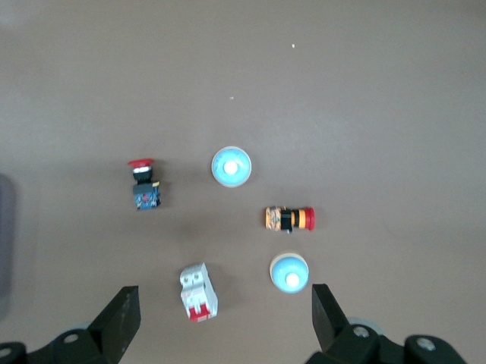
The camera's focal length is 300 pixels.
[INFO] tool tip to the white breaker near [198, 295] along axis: 10.2 in
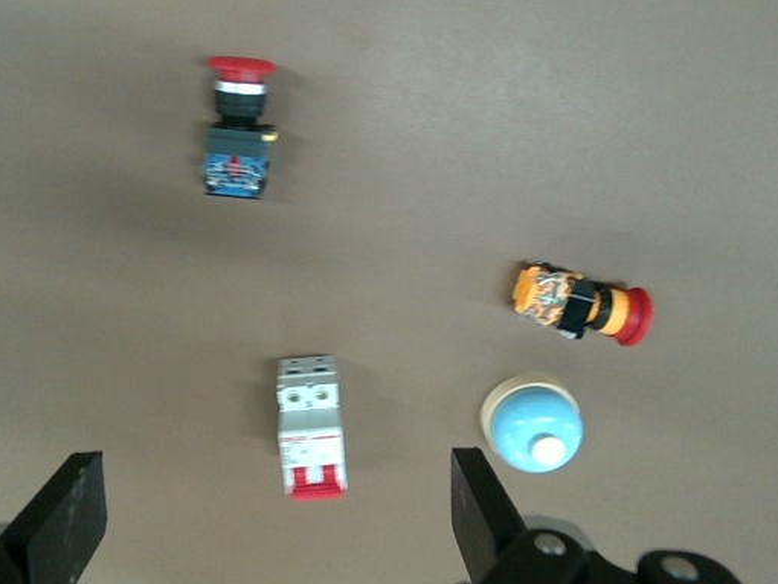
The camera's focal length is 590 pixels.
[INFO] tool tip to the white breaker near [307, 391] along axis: 7.6 in
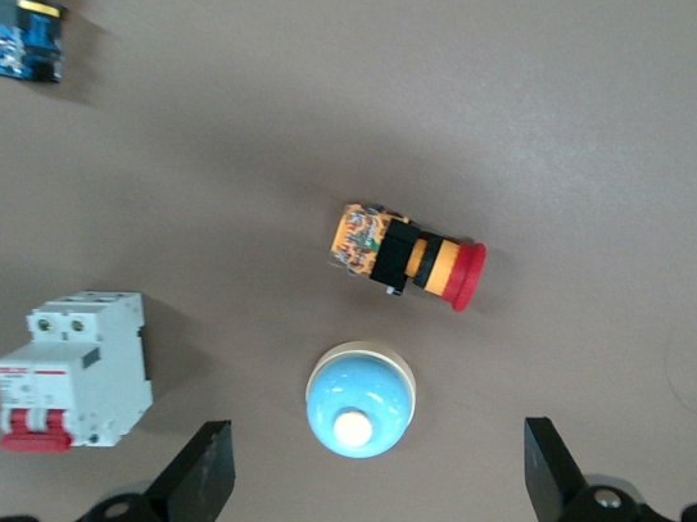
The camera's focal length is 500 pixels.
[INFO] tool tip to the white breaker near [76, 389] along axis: 2.9 in
